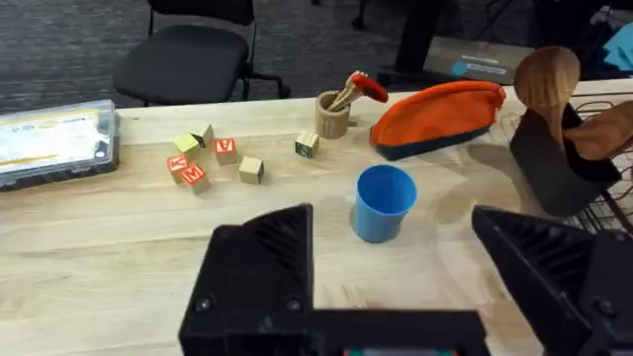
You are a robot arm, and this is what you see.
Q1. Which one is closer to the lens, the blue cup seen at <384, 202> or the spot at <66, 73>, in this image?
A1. The blue cup seen at <384, 202>.

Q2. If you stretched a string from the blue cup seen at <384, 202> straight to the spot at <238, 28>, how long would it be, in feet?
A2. 6.8 feet.

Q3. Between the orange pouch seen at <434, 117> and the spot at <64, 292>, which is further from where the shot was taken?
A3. The orange pouch seen at <434, 117>.

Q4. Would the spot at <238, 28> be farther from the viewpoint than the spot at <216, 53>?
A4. Yes.

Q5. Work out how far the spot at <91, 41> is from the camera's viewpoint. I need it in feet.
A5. 7.1 feet.

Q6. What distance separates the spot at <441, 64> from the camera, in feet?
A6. 6.5 feet.

